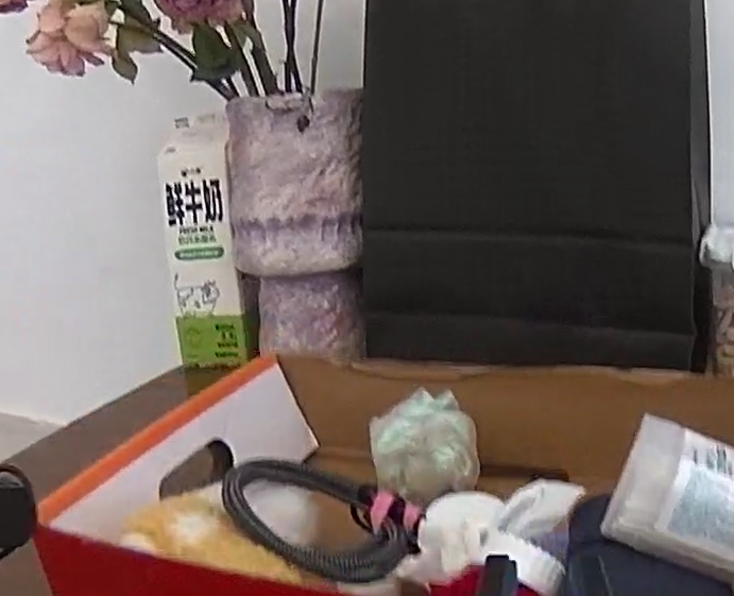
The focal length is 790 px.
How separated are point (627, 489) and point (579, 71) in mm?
322

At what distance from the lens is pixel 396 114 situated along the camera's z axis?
590 millimetres

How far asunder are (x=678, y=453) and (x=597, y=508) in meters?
0.056

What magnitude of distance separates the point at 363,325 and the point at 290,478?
1.031 feet

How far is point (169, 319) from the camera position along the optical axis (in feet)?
2.968

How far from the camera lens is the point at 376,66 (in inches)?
23.30

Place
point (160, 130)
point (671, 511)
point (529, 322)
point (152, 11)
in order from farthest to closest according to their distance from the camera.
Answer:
point (160, 130), point (152, 11), point (529, 322), point (671, 511)

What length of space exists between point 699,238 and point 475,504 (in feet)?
0.816

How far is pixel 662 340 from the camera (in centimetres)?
51.5

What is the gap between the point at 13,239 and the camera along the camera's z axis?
1.031m

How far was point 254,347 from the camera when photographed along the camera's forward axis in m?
0.753

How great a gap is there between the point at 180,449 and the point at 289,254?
0.855 ft

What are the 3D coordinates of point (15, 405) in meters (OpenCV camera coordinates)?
(-0.549, 0.146, 1.126)

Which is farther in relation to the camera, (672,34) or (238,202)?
(238,202)

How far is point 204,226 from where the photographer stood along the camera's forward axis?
2.367 feet

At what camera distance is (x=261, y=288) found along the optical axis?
69.3 cm

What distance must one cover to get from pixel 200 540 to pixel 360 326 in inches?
15.03

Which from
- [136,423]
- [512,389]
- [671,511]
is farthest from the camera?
[136,423]

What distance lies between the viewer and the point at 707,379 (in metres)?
0.399

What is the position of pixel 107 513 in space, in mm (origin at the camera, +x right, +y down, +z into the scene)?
(-128, 98, 357)

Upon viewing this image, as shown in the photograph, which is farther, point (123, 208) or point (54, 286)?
point (54, 286)

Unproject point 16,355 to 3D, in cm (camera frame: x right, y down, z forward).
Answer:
(-52.5, 7.0, 109.1)

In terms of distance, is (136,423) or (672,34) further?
(136,423)
